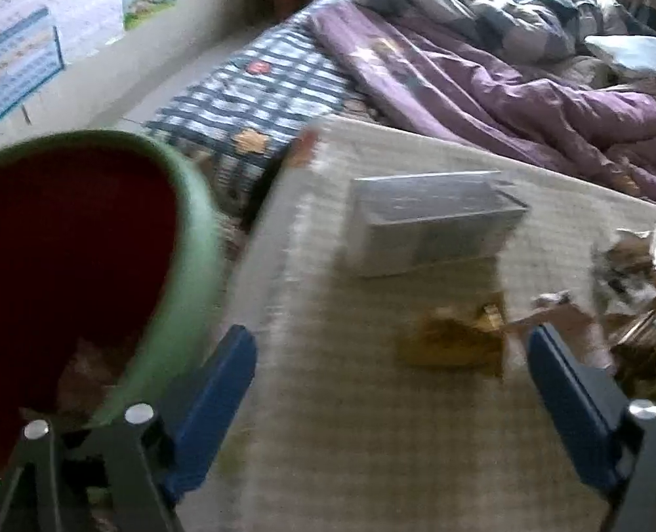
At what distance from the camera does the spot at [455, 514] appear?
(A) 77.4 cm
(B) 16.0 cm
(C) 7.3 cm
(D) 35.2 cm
(B) 16.0 cm
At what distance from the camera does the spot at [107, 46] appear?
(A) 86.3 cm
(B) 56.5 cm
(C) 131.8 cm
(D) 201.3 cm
(C) 131.8 cm
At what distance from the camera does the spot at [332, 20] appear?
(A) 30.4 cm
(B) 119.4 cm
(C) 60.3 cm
(B) 119.4 cm
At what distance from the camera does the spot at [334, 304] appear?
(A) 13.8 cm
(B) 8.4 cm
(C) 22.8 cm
(C) 22.8 cm
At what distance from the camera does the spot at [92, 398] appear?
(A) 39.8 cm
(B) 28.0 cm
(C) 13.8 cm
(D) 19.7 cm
(B) 28.0 cm
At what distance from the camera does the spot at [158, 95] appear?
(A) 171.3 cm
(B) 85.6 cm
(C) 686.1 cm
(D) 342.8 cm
(A) 171.3 cm
